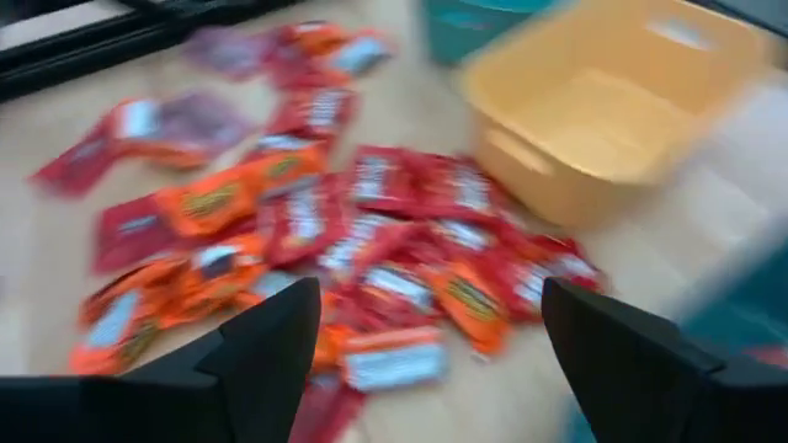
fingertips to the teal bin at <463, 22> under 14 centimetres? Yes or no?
no
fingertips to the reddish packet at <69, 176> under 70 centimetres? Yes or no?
yes
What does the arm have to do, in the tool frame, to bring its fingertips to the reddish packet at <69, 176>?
left 31.1 centimetres, down 3.1 centimetres and forward 25.9 centimetres
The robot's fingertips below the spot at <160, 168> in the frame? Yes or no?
yes
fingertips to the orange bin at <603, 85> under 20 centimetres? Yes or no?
no
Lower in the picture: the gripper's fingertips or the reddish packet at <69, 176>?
the gripper's fingertips
